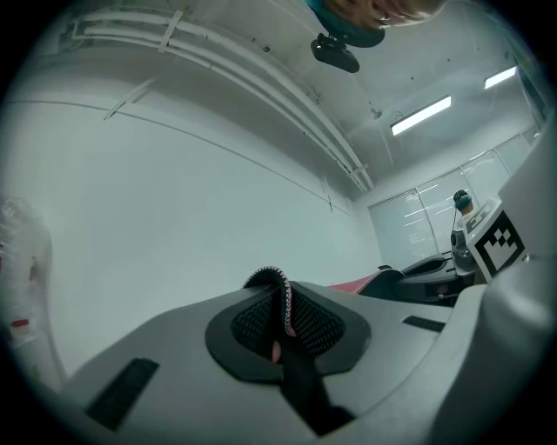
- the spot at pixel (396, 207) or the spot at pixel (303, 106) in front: the spot at pixel (303, 106)
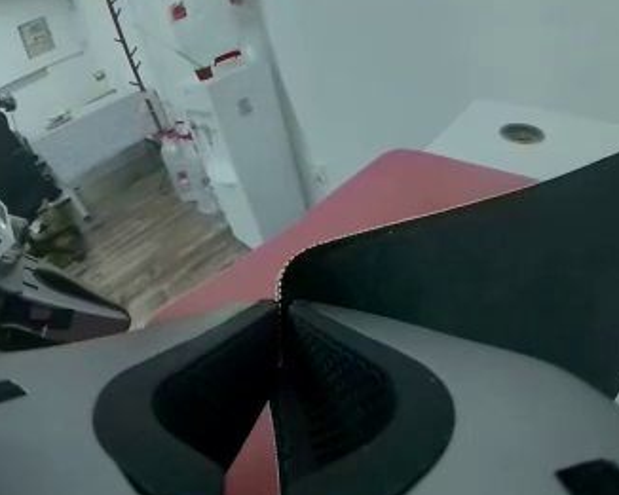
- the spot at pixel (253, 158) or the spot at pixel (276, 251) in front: the spot at pixel (276, 251)
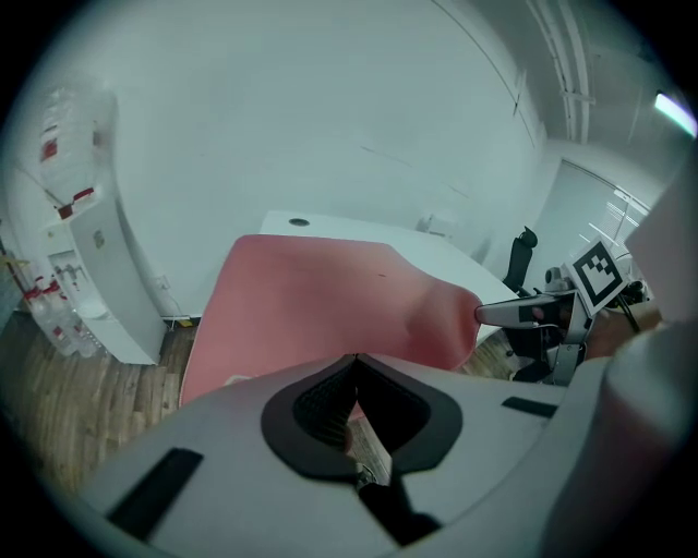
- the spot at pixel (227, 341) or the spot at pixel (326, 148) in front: the spot at pixel (227, 341)
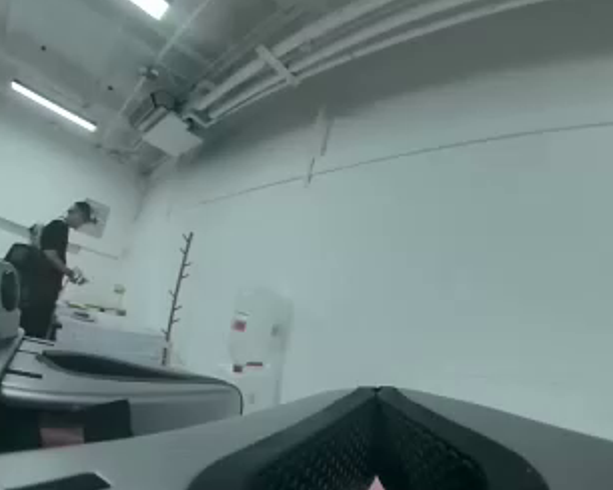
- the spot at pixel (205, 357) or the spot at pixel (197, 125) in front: the spot at pixel (205, 357)
